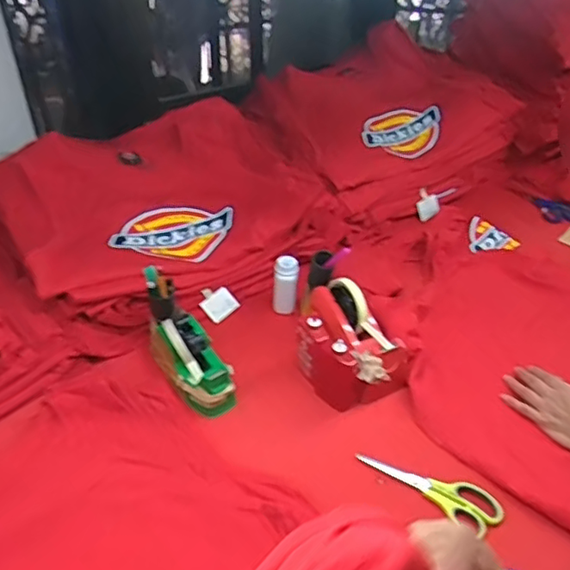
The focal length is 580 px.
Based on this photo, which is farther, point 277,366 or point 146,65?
point 146,65

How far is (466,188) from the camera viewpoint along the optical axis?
1.250 meters

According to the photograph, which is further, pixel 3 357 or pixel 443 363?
pixel 443 363

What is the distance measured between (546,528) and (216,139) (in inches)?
32.46

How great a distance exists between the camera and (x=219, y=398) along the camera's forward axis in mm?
804

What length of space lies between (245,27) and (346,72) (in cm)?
54.3

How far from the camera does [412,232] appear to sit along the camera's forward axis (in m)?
1.181

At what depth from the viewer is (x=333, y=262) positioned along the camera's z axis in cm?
88.8

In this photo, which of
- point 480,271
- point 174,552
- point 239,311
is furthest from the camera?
point 480,271

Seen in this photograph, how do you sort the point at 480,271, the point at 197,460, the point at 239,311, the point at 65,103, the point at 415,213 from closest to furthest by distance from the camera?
the point at 197,460
the point at 239,311
the point at 480,271
the point at 415,213
the point at 65,103

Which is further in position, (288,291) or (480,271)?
(480,271)

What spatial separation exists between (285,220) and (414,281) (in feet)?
0.847

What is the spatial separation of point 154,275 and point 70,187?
12.80 inches

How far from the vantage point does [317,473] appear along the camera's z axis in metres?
0.756

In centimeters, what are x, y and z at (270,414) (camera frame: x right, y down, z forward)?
(-2.1, 18.7, 83.8)

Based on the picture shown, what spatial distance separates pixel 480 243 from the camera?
116.1cm

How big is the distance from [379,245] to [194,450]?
0.519 meters

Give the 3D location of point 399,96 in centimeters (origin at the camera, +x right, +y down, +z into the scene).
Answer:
(24.9, -40.7, 125.5)

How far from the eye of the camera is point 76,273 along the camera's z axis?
2.856 feet

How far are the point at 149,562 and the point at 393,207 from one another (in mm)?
778

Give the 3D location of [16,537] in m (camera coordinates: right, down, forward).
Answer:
(-0.308, 0.291, 0.667)

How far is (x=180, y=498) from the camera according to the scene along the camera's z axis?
0.705 metres

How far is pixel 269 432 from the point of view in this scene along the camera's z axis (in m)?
0.811
